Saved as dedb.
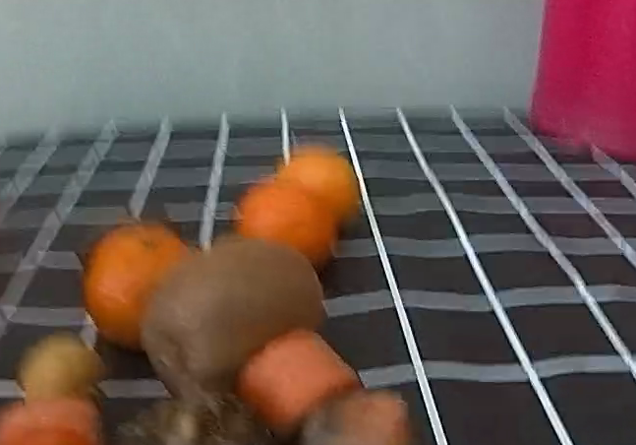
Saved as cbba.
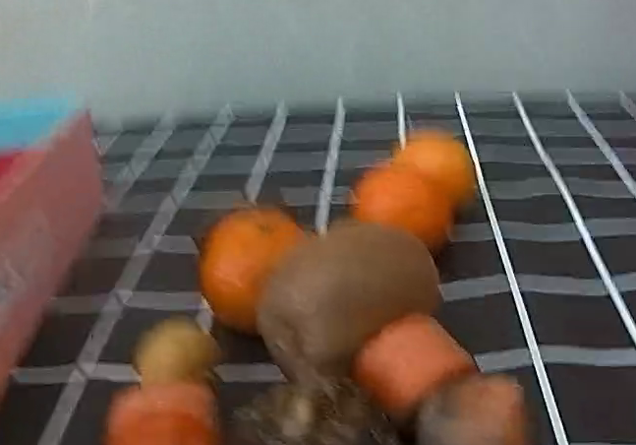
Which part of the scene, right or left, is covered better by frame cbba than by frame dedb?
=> Left.
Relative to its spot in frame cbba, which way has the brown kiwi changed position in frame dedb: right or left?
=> Left.
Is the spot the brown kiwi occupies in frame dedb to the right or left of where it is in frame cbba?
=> Left.
